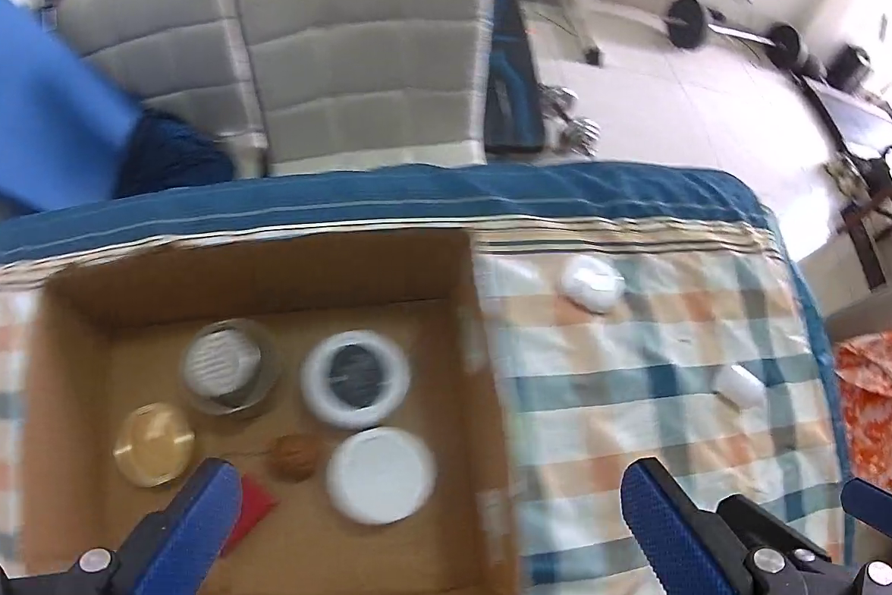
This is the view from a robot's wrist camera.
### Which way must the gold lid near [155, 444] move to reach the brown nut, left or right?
right

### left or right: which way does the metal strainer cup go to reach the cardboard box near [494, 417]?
right

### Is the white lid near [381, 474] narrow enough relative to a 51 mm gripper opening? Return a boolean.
false

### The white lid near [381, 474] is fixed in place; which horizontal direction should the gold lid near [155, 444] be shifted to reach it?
right

